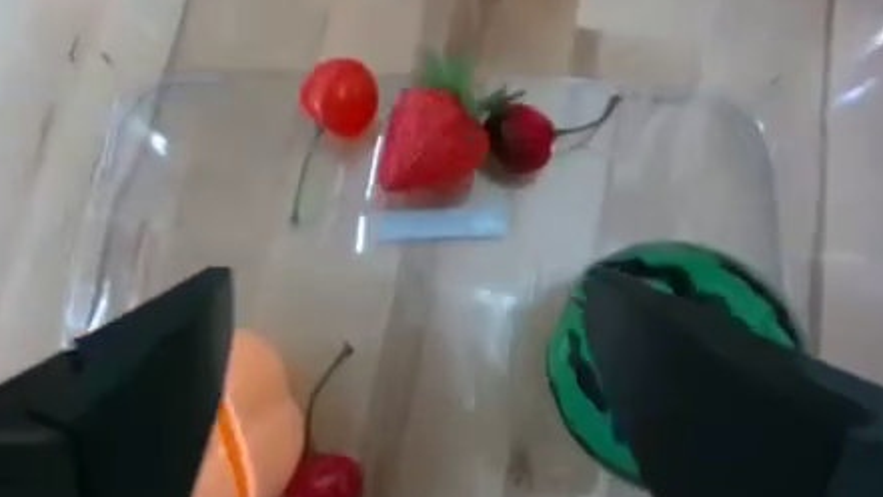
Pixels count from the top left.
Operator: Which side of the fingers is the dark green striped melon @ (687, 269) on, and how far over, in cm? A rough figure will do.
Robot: 7 centimetres to the right
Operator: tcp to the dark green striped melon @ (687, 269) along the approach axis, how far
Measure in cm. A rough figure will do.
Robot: 4 centimetres
